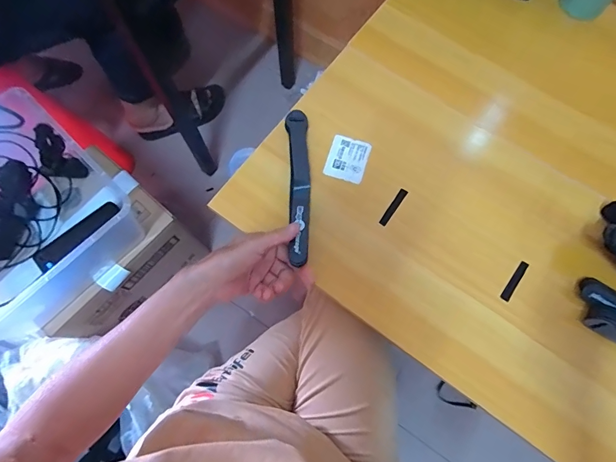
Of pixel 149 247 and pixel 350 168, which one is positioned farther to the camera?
pixel 149 247

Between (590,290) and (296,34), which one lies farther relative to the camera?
(296,34)

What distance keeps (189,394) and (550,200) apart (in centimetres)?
52.9

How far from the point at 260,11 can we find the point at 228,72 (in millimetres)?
197

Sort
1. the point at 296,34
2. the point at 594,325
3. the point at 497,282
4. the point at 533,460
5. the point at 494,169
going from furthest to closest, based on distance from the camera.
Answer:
1. the point at 296,34
2. the point at 533,460
3. the point at 494,169
4. the point at 497,282
5. the point at 594,325

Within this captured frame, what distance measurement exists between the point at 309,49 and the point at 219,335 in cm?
77.7

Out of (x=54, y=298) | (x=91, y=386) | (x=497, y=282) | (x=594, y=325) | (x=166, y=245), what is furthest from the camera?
(x=166, y=245)

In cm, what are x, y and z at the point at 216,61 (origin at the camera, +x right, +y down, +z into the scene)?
(-27.8, -51.4, 113.2)

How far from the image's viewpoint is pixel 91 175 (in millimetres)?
704

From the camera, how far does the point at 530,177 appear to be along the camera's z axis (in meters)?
0.496

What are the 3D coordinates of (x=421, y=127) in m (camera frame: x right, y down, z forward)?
(0.160, -0.147, 0.531)

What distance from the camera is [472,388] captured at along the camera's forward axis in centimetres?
43.5

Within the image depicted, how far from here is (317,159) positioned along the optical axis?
49.6 cm

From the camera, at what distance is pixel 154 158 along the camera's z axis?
3.442 ft

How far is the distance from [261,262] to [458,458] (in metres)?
0.731

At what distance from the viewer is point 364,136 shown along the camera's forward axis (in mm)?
521

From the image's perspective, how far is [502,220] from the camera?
1.613ft

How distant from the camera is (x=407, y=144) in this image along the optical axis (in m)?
0.530

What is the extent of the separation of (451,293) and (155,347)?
348 millimetres

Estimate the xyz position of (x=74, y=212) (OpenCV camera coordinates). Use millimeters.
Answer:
(-425, -33, 680)

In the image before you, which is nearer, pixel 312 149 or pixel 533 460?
pixel 312 149

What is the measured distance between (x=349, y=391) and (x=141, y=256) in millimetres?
452

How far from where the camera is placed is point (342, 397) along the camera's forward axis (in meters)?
0.443
